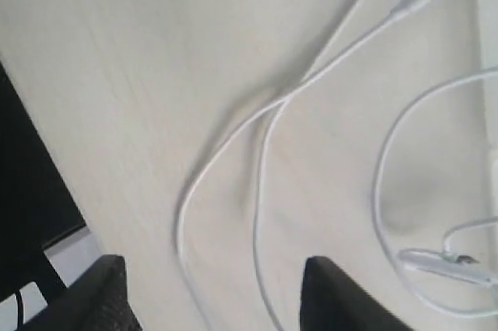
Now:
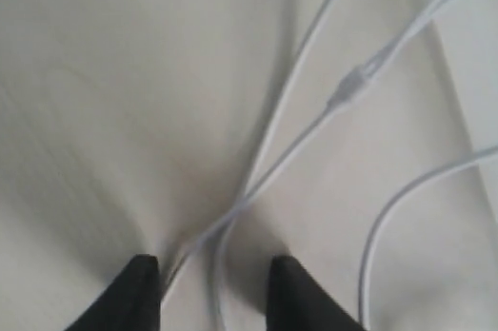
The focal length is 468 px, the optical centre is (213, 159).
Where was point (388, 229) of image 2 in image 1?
[403, 132]
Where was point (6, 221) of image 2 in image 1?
[115, 70]
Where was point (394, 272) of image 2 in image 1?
[400, 168]
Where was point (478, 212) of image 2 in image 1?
[471, 131]
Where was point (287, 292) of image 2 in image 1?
on the gripper
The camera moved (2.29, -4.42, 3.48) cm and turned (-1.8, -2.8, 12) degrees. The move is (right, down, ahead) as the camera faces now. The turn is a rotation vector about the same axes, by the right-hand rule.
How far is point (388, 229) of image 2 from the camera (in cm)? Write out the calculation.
Same point in image 1: (403, 132)
Lens distortion: small
Corrected for the turn = (403, 132) rotated by (1.8, 2.8, -12) degrees = (419, 74)
Parallax in y = 74 - 229 = -155 px
Pixels from centre = 74 - 159 = -85 px
Depth = (focal length · move down - pixels from centre · move ahead) / parallax = (468 · (-4.42) - (-85) · 3.48) / (-155) = (-2068.56 - (-295.8)) / (-155) = -1772.76 / (-155) = 11.4 cm
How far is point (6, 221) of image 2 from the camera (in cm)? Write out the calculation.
Same point in image 1: (115, 70)
Lens distortion: small
Corrected for the turn = (115, 70) rotated by (1.8, 2.8, -12) degrees = (120, 76)
Parallax in y = 76 - 221 = -145 px
Pixels from centre = 76 - 159 = -83 px
Depth = (focal length · move down - pixels from centre · move ahead) / parallax = (468 · (-4.42) - (-83) · 3.48) / (-145) = (-2068.56 - (-288.84)) / (-145) = -1779.72 / (-145) = 12.3 cm
